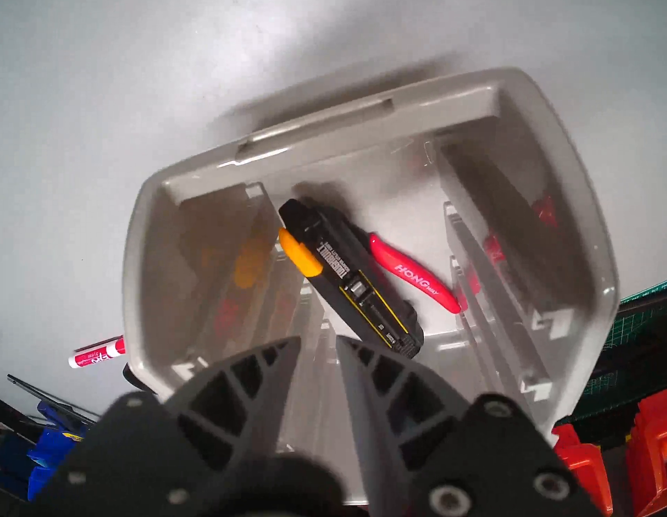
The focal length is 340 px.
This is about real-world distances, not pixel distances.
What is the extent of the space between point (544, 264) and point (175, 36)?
0.615 ft

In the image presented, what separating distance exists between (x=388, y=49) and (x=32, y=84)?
205 mm

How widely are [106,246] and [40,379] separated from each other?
363mm

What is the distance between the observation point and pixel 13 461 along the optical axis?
1.998 ft

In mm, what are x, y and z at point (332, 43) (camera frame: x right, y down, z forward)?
(0, -101, 149)

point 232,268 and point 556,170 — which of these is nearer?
point 556,170

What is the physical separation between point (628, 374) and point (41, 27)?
0.57 meters

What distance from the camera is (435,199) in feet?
0.67

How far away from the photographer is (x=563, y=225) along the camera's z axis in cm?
9.2

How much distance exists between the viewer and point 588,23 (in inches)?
5.24

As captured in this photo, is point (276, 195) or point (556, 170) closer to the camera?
point (556, 170)

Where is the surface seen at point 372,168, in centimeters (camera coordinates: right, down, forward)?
(2.3, -5.1, 19.2)

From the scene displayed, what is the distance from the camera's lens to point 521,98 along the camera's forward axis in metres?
0.10

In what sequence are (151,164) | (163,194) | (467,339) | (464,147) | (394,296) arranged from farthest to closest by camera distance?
(467,339) → (394,296) → (151,164) → (464,147) → (163,194)

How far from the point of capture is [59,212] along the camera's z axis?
0.22 metres

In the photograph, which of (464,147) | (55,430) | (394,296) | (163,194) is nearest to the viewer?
(163,194)

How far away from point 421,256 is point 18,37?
0.28 meters

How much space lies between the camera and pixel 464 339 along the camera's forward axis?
267mm

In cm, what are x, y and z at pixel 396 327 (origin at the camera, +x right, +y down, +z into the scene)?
(4.3, 4.7, 22.6)

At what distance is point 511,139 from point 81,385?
1.809ft

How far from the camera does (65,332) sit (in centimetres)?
32.3

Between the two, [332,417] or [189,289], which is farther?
[332,417]

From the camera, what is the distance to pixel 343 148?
0.393 ft
